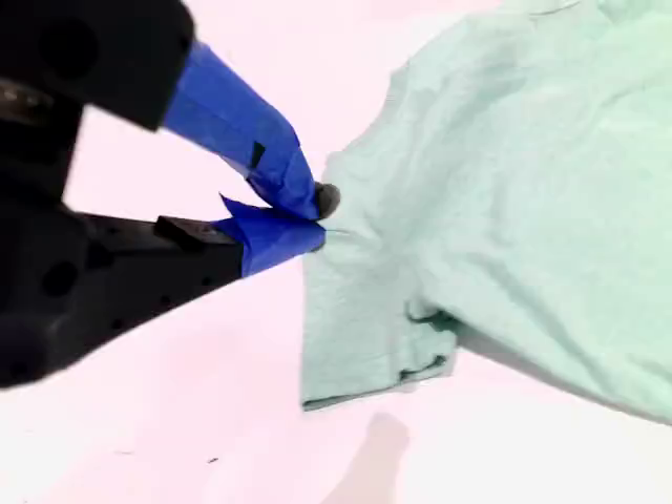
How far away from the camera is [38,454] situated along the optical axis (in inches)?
9.29

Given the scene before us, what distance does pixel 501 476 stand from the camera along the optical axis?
0.14 meters

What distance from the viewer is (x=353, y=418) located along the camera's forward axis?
0.17m

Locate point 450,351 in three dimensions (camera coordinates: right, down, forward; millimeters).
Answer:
(33, 44, 165)

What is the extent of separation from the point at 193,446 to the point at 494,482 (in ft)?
0.41

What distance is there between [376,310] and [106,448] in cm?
14.7

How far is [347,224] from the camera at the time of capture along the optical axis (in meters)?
0.23

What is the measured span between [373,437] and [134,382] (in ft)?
0.46

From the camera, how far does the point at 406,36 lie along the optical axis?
1.075 feet

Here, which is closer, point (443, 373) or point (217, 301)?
point (443, 373)

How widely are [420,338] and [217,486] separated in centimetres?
10.0

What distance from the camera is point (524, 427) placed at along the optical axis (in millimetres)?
140

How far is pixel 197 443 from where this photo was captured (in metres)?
0.19

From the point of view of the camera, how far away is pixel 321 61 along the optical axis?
0.36m

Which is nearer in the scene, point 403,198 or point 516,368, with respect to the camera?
point 516,368

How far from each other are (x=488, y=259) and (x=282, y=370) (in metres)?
0.10

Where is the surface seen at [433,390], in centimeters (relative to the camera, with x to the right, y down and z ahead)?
(2.6, 5.7, 16.0)

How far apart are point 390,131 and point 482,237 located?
0.313 feet

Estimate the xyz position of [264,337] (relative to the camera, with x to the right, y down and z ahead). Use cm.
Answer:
(-4.5, 4.9, 21.2)

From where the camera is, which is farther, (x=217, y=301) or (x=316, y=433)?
(x=217, y=301)

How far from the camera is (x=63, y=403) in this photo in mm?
250
